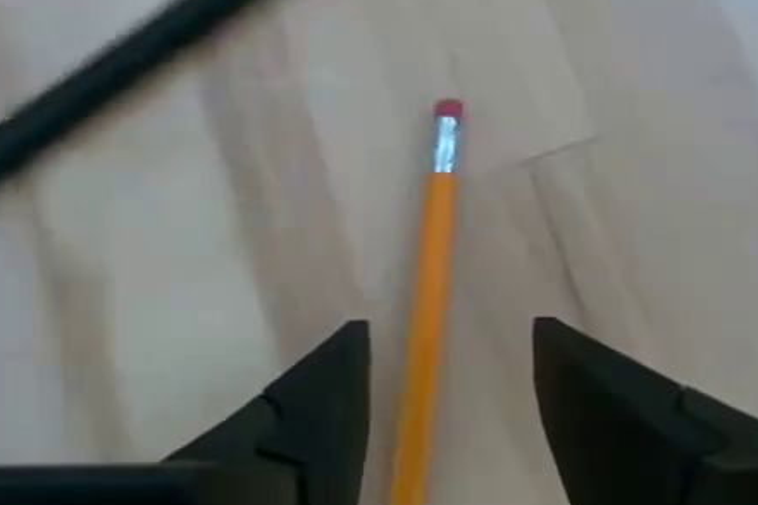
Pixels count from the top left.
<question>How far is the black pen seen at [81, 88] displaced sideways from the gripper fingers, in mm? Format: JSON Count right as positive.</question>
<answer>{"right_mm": -86}</answer>
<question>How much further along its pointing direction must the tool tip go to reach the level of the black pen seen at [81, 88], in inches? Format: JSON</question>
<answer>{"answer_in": 1.7}</answer>
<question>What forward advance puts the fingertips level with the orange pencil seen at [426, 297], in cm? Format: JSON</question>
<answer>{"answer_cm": 2.5}</answer>
